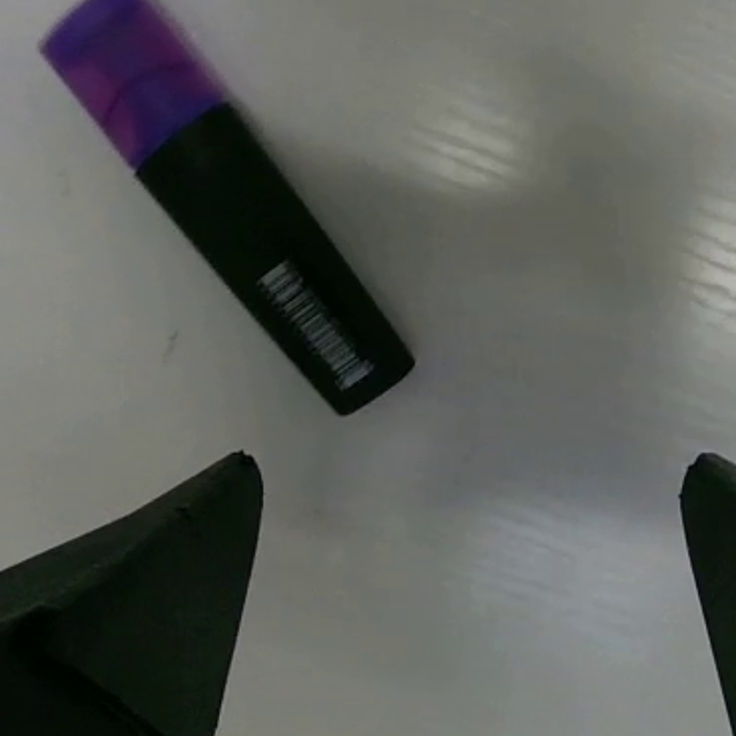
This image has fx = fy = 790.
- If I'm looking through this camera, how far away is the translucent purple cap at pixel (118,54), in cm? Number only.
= 16.5
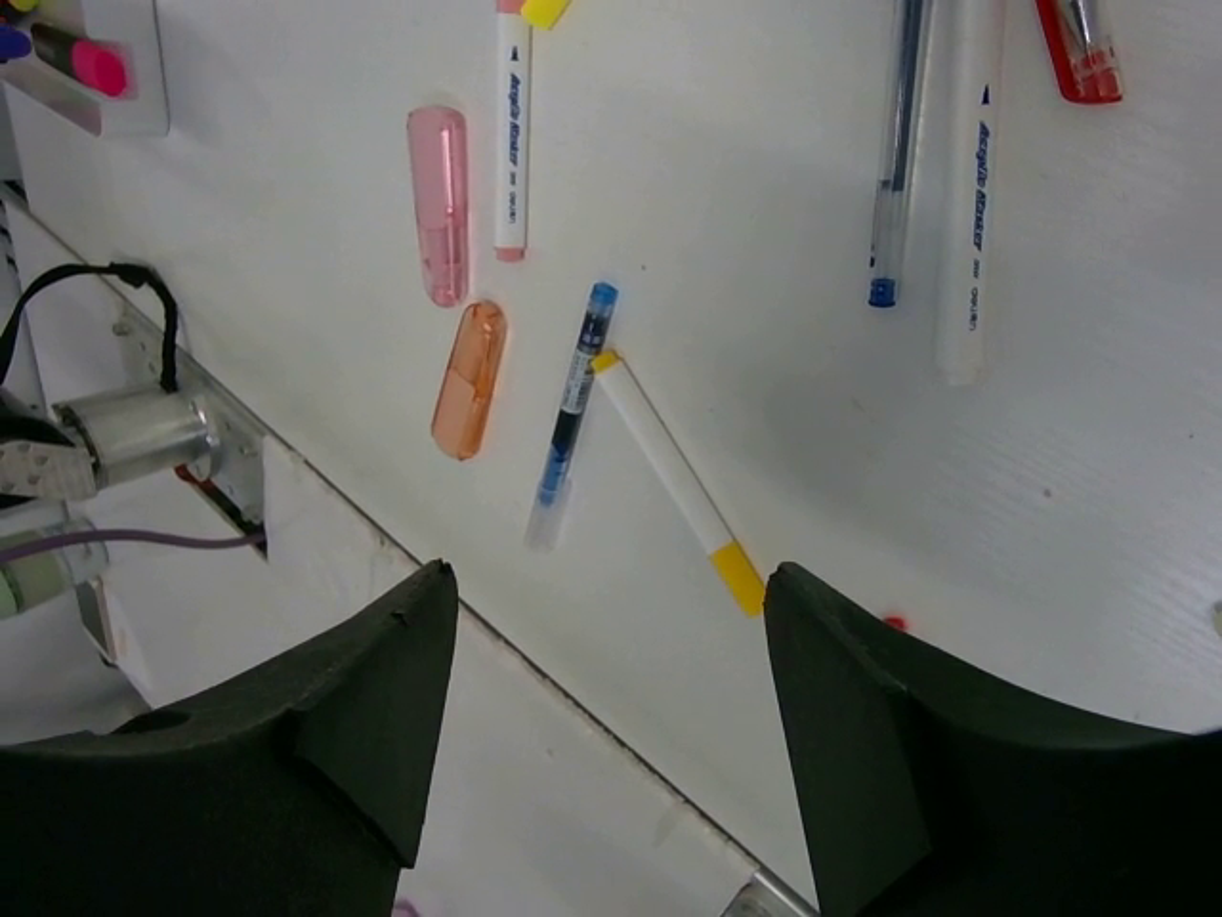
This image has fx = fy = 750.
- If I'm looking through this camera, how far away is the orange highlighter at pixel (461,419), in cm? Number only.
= 36.7
